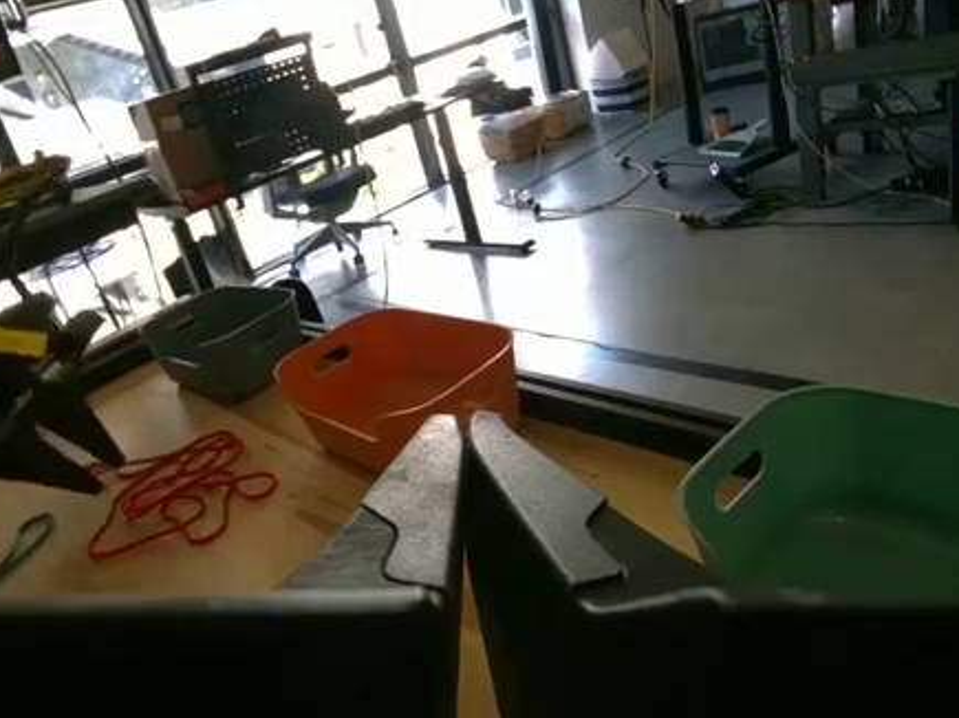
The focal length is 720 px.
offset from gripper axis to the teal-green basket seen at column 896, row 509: 183 mm to the right, 111 mm down
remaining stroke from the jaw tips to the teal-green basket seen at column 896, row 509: 139 mm
